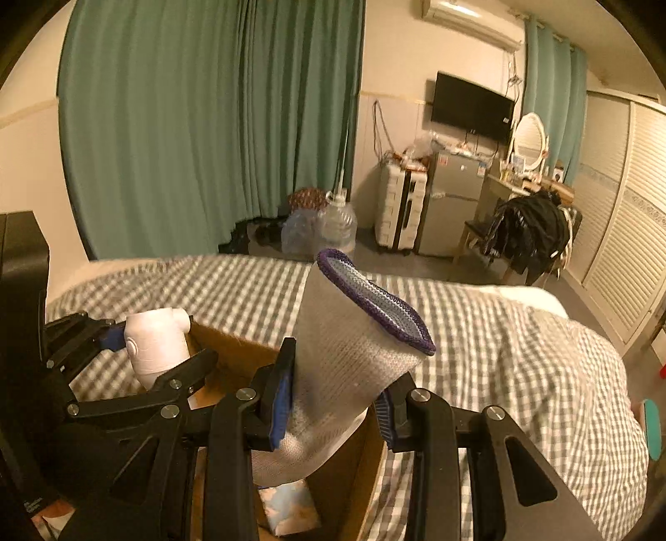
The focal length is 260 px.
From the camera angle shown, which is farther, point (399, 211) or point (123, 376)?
point (399, 211)

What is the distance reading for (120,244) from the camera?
30.56 inches

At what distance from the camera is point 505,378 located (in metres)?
0.266

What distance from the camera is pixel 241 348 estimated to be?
232 millimetres

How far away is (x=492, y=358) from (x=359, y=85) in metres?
2.027

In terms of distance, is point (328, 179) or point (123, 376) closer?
point (123, 376)

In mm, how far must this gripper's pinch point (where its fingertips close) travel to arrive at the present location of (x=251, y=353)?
135

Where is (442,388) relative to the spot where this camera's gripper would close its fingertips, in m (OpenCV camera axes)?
(0.135, 0.099, 0.147)

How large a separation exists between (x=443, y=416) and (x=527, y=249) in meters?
1.287

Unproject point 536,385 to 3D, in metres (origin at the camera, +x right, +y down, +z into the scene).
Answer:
(0.279, 0.146, 0.243)

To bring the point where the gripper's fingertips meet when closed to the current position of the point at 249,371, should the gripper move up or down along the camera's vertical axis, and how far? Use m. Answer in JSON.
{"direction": "down", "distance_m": 0.068}

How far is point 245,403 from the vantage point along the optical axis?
7.1 cm

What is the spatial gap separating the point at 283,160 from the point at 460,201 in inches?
57.36

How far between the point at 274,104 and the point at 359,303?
2.178m

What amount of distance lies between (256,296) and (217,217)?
147.8 centimetres

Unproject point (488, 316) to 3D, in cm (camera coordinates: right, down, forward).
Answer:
(26.6, 6.4, 37.5)

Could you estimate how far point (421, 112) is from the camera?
161.4cm

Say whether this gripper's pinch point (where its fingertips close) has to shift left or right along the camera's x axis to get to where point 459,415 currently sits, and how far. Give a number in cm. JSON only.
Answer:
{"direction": "right", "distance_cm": 4.1}

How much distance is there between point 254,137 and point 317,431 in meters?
2.201

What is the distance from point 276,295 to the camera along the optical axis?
41.1 cm

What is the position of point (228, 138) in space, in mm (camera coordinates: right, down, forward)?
(-775, -1052, 1605)

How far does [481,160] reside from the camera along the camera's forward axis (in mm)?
1456

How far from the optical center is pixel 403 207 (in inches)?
65.35

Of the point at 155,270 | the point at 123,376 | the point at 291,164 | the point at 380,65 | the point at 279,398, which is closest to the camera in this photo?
the point at 279,398

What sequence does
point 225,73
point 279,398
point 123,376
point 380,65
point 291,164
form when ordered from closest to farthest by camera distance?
point 279,398
point 123,376
point 225,73
point 380,65
point 291,164

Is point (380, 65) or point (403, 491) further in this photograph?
point (380, 65)

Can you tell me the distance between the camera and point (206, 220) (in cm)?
148.6
